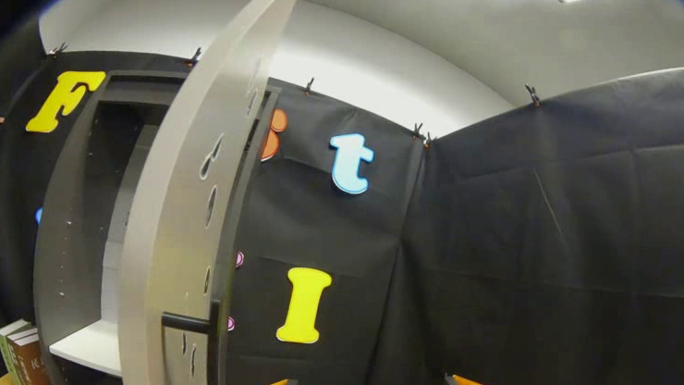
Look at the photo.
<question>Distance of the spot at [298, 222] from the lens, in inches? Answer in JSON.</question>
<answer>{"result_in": 40.2}</answer>
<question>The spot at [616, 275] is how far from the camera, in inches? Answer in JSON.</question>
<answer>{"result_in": 15.5}</answer>
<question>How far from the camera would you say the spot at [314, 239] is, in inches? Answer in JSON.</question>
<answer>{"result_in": 40.9}</answer>
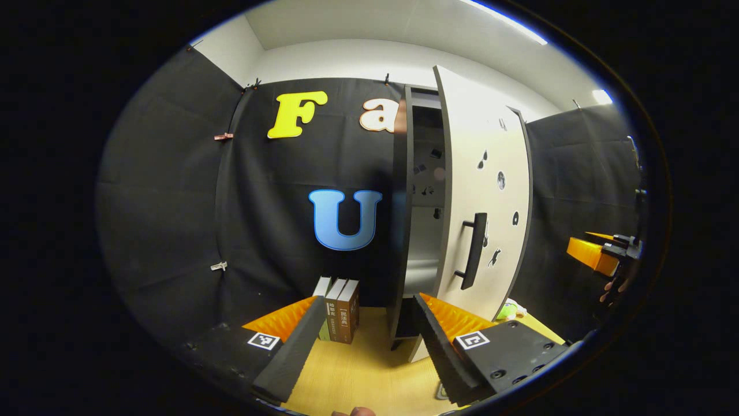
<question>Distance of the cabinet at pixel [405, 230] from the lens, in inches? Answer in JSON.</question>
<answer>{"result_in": 16.4}</answer>
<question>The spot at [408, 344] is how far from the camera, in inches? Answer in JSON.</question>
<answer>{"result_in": 20.3}</answer>
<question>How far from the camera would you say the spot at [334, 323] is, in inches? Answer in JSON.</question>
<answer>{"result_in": 20.7}</answer>
